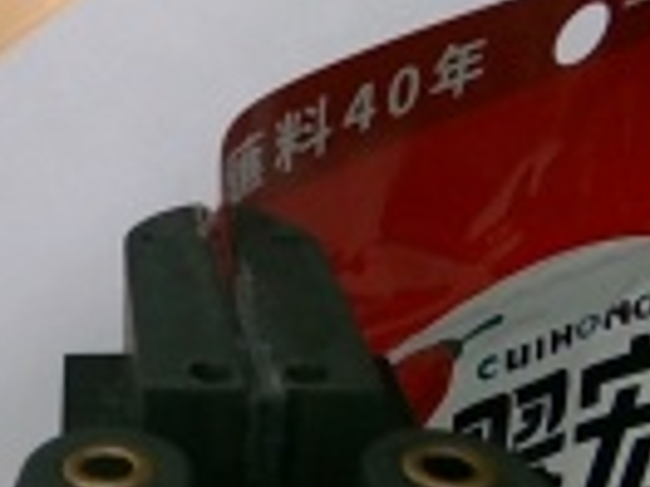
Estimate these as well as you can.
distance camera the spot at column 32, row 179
0.400 m
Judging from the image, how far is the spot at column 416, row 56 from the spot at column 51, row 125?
0.327 m
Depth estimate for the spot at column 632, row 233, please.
0.151 m
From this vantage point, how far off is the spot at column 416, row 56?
0.114 m
